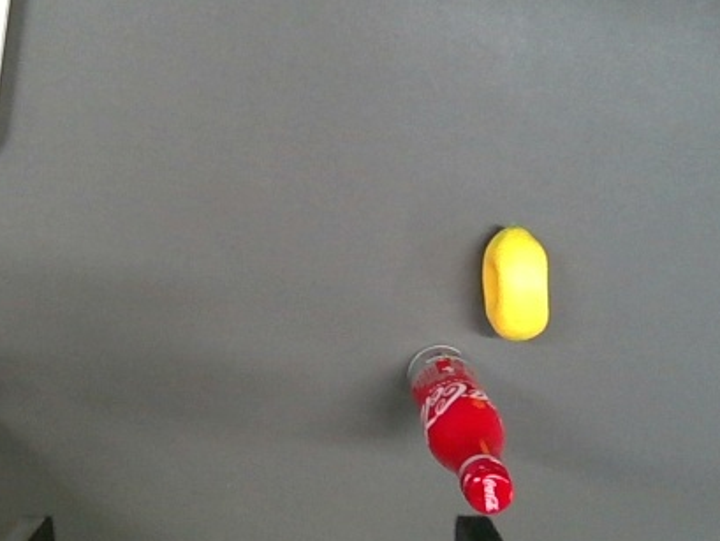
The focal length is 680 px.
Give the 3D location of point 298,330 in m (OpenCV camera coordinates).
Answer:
(-0.051, 0.049, 0.549)

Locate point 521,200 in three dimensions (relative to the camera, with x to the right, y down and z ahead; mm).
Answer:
(123, -54, 538)

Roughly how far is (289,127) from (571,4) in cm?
22.0

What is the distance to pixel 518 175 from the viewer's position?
1.751ft

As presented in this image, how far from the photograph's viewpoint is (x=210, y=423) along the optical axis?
562 millimetres

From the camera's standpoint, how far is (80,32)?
48.7 cm

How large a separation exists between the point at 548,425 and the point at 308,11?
38.2 cm

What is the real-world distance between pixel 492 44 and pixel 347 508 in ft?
1.293

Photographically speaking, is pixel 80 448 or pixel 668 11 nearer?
pixel 668 11

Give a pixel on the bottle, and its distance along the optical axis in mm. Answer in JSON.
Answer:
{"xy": [462, 430], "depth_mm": 433}

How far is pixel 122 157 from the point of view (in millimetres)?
509

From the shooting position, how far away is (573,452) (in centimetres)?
58.8

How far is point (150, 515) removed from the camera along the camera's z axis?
1.893 feet

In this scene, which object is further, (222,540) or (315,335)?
(222,540)

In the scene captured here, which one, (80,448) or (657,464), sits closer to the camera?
(80,448)

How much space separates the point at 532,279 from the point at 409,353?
118mm

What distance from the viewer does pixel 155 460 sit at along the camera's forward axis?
566 millimetres

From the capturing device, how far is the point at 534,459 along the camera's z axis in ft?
1.928
